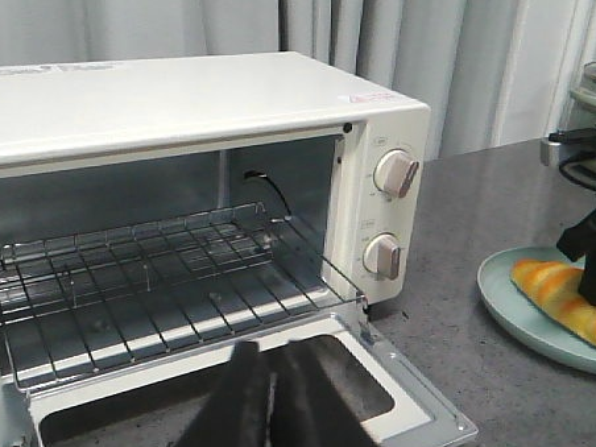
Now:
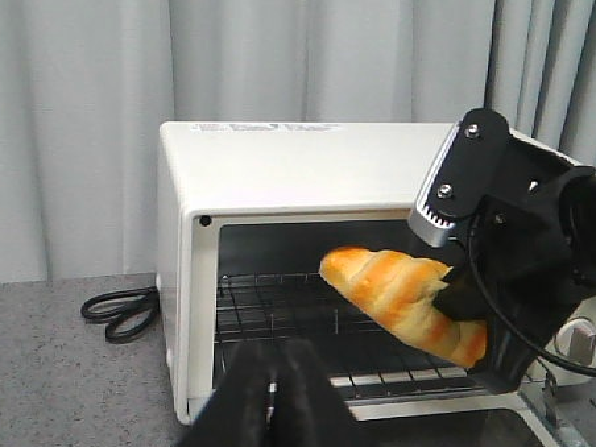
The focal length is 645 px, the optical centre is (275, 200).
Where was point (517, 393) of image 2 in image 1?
[333, 317]
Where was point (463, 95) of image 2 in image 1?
[258, 26]
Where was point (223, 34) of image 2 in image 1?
out of view
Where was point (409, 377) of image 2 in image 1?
[223, 322]
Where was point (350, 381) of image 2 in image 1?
[159, 338]
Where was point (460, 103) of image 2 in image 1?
[256, 37]
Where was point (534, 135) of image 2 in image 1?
[331, 66]
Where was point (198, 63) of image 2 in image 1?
out of view
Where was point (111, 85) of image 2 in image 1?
out of view
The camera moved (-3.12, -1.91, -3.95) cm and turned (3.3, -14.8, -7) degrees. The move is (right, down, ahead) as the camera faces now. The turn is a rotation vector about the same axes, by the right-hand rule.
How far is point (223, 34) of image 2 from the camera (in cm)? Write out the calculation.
Same point in image 1: out of view, so can't triangulate
Estimated depth ≈ 67.8 cm
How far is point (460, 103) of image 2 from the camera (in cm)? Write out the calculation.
Same point in image 1: (256, 37)
Lens distortion: small
Without the rotation = (256, 37) rotated by (-3.3, 14.8, 7) degrees = (442, 81)
Disparity in y = 81 − 103 = -22 px
Pixels from centre = 81 − 200 = -119 px
Depth = (focal length × move down − pixels from centre × move ahead) ÷ disparity = (645 × (-1.91) − (-119) × (-3.95)) ÷ (-22) = (-1231.95 − 470.05) ÷ (-22) = -1702 ÷ (-22) = 77.4 cm
